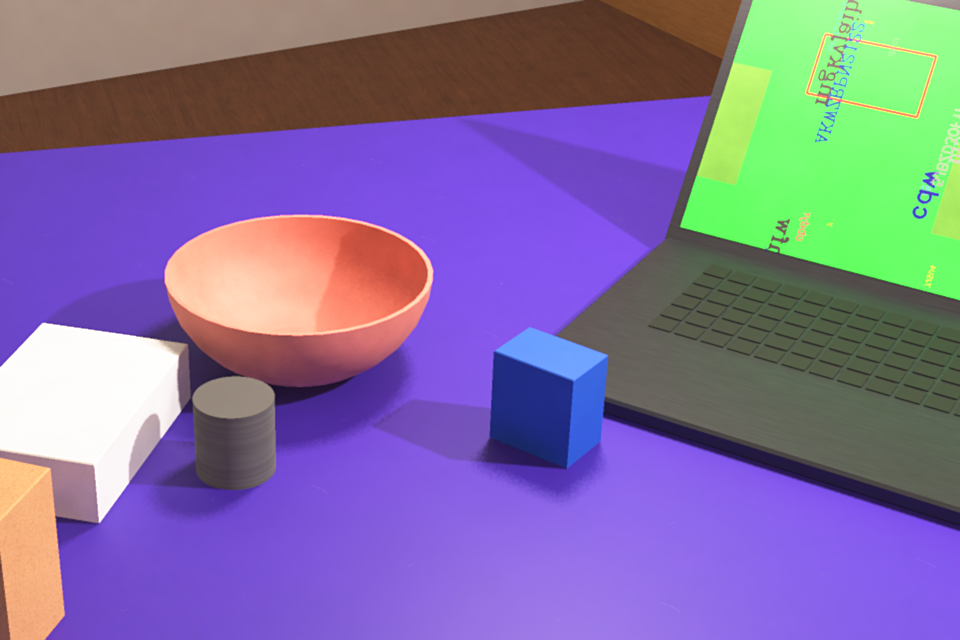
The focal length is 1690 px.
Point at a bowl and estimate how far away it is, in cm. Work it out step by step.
Position in the image: (299, 296)
Edges: (169, 301), (427, 301)
Span in the image = 427 − 169 = 258 px
True span ≈ 15.9 cm
Depth = focal length × true span ÷ span in the image = 1690 × 15.9 ÷ 258 = 104.2 cm
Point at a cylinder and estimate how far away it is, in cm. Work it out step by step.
Position in the image: (234, 432)
Edges: (233, 377), (235, 489)
Span in the image = √((235 − 233)² + (489 − 377)²) = 112 px
True span ≈ 6.5 cm
Depth = focal length × true span ÷ span in the image = 1690 × 6.5 ÷ 112 = 98.1 cm
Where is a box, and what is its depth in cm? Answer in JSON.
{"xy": [89, 410], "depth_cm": 96.7}
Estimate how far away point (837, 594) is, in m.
0.907
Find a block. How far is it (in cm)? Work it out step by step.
Position in the image: (548, 396)
Edges: (527, 452), (567, 341)
Span in the image = √((567 − 527)² + (452 − 341)²) = 118 px
True span ≈ 7.1 cm
Depth = focal length × true span ÷ span in the image = 1690 × 7.1 ÷ 118 = 101.7 cm
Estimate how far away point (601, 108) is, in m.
1.531
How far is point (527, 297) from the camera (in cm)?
119.8
